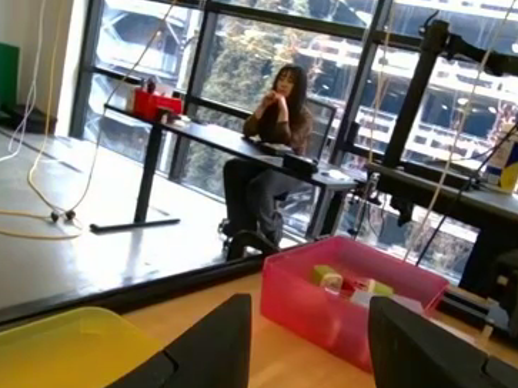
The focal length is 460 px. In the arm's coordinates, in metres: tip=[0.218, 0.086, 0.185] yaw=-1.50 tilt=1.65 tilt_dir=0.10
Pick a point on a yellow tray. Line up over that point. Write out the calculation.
Yellow tray: pixel (50, 360)
Where the gripper would land: below the picture
Error right in the picture ≈ -0.122 m
Error up in the picture ≈ 0.192 m
Picture right, in the arm's axes = (cos(yaw), sin(yaw)) = (cos(-1.50), sin(-1.50)) = (0.071, -0.997)
Picture up, in the arm's axes = (-sin(yaw), cos(yaw)) = (0.997, 0.071)
Move = error right · picture right + error up · picture up = -0.122 · (0.071, -0.997) + 0.192 · (0.997, 0.071) = (0.183, 0.135) m
New position = tip + move = (0.218, 0.086) + (0.183, 0.135) = (0.401, 0.221) m
Length of the move = √(0.183² + 0.135²) = 0.227 m
Lined up to begin with (within 0.02 m)? 0.227 ≥ 0.02, so no
